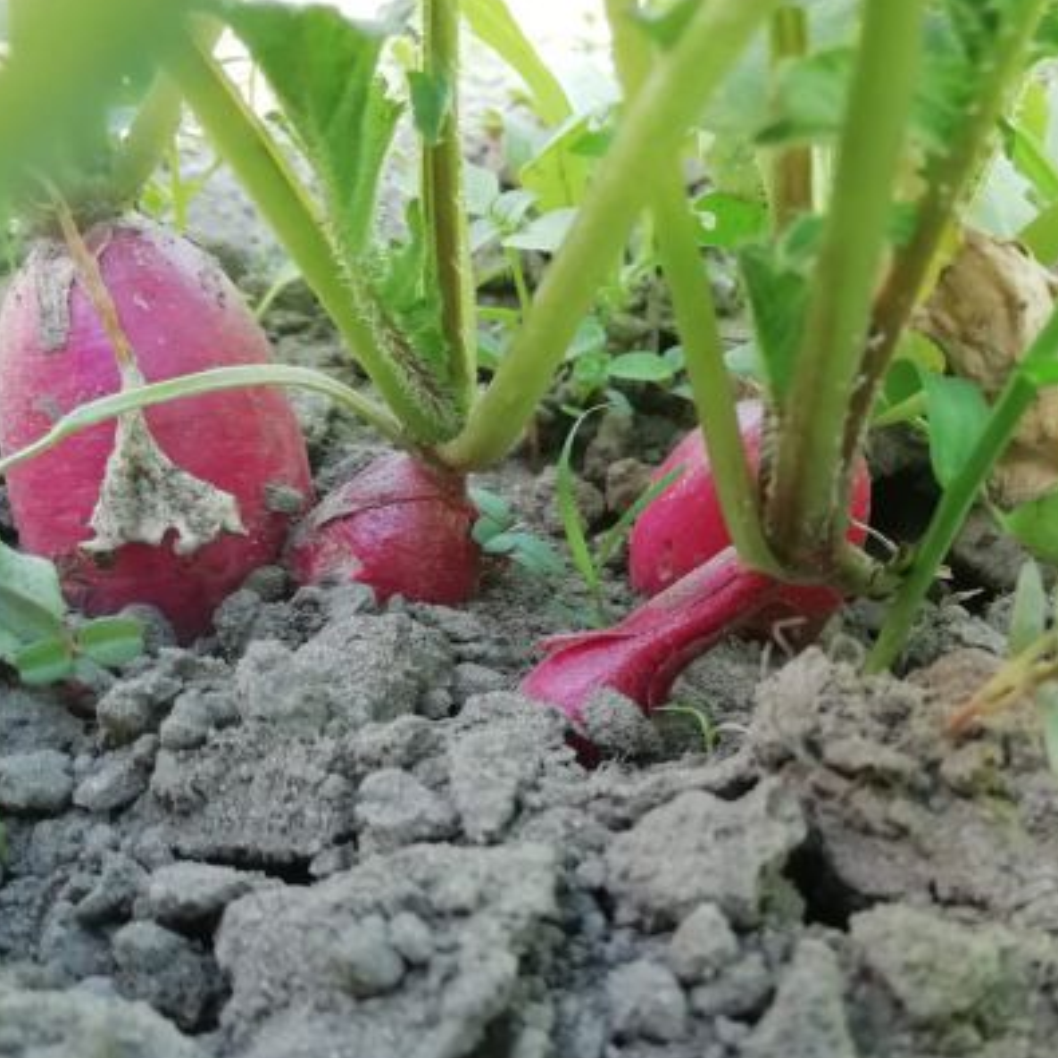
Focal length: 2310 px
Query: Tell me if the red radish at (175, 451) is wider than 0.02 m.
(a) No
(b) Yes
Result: (b)
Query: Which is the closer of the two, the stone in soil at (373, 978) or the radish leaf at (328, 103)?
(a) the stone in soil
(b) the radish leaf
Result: (a)
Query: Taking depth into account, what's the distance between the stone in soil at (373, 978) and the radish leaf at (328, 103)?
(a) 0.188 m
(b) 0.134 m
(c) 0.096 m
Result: (c)
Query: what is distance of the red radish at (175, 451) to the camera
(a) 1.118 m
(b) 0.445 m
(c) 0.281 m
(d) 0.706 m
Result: (c)
